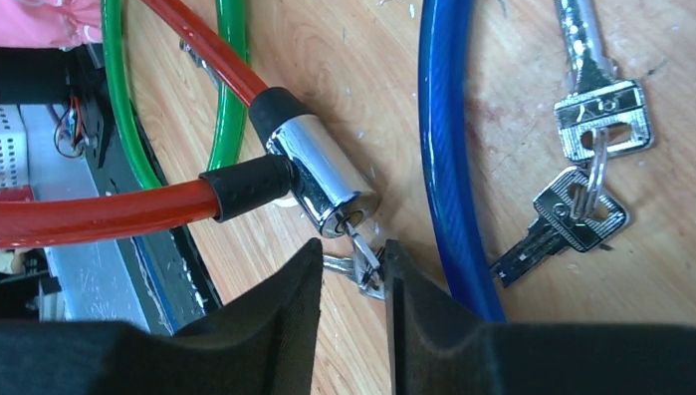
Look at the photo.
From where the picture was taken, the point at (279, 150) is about 15 cm away.
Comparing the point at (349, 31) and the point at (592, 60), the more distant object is the point at (349, 31).
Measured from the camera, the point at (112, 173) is 40 cm away.
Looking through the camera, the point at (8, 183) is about 78 cm away.
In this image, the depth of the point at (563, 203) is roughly 10 cm.
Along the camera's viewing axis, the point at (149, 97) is 31 cm out.
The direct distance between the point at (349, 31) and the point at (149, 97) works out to 21 cm.
